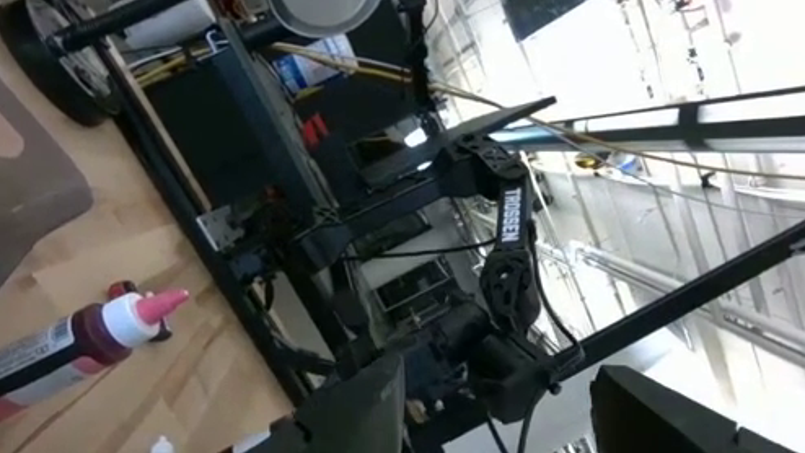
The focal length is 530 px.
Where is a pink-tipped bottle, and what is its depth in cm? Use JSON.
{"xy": [56, 357], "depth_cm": 27.4}
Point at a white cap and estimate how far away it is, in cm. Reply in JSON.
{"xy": [132, 331], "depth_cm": 28.5}
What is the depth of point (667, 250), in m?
4.359
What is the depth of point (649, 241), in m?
4.562
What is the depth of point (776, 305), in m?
3.712
